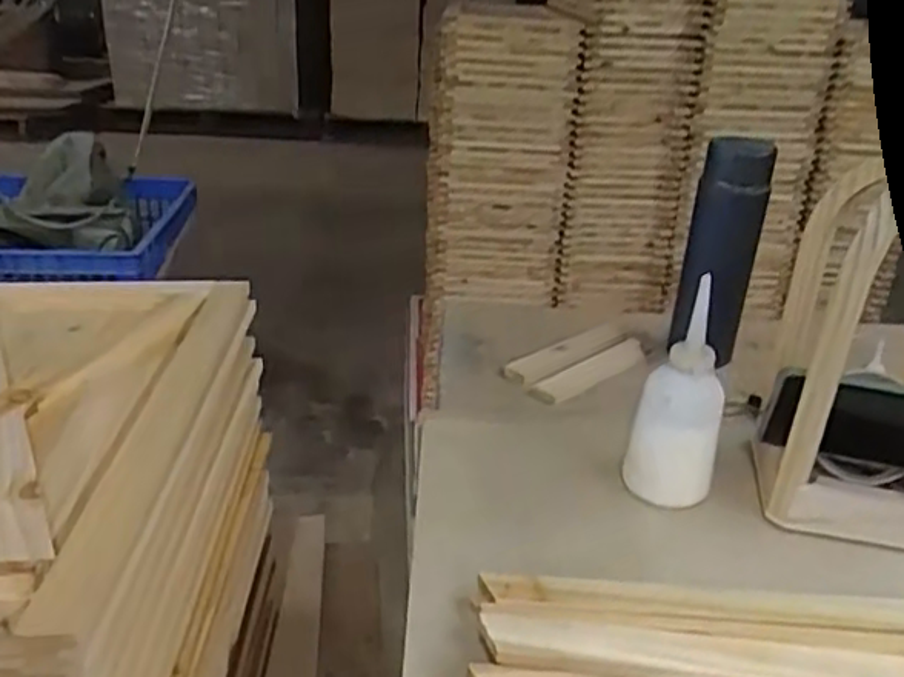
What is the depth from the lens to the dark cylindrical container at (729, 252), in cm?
82.1
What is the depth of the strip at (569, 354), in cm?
84.1
